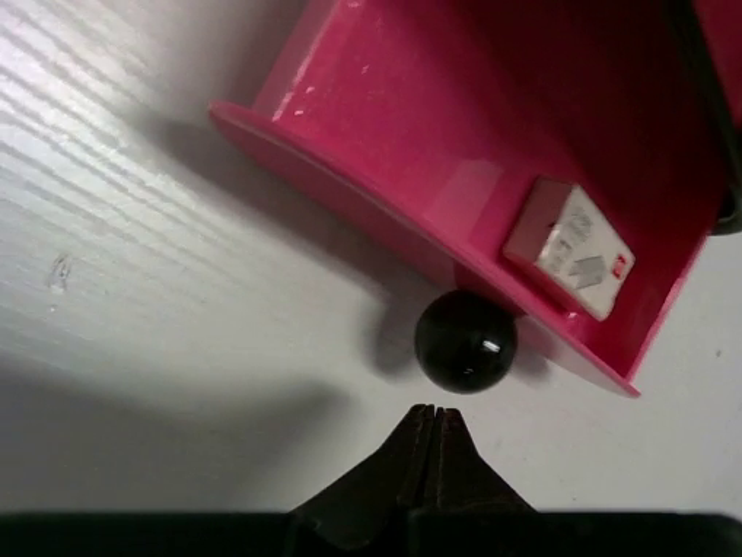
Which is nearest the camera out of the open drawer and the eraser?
Between the eraser and the open drawer, the nearer to the camera turns out to be the open drawer.
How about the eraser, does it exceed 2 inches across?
no
